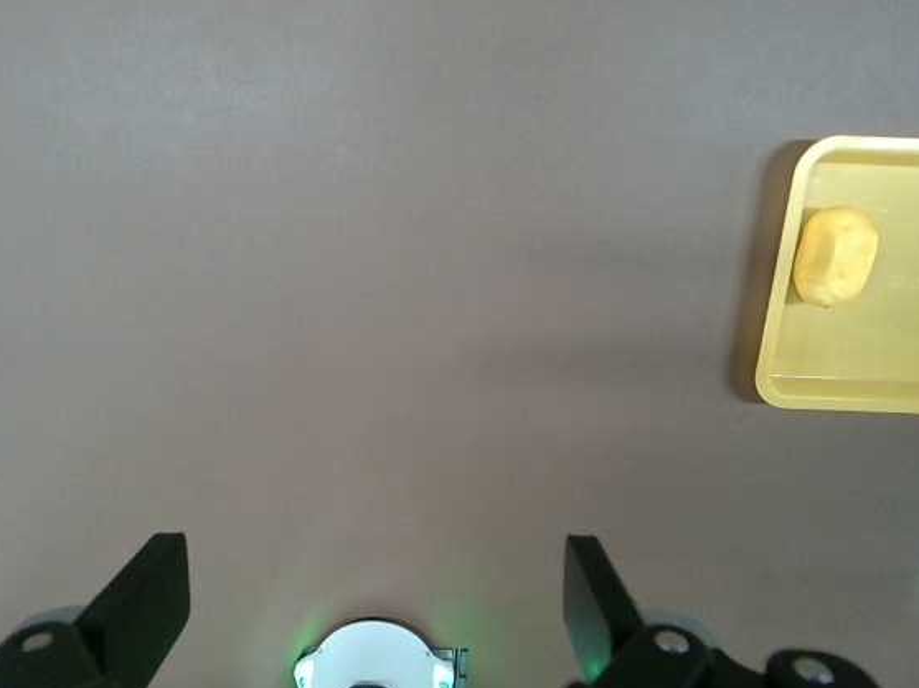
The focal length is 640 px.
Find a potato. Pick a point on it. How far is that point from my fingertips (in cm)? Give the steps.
Where the fingertips would meet: pixel (377, 577), depth ≈ 16.4 cm
Potato: pixel (835, 258), depth ≈ 58.4 cm
Forward = object depth - fingertip depth = 58.4 - 16.4 = 42.0 cm
Right of the fingertips ≈ 39.5 cm
Down from the fingertips ≈ -13.3 cm
Total distance = √(forward² + right² + down²) = √(42.0² + 39.5² + (-13.3)²) = 59.2 cm
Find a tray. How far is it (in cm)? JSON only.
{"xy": [875, 372], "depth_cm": 64.2}
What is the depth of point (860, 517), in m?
0.685
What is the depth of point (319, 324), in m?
0.653
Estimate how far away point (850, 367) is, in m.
0.642
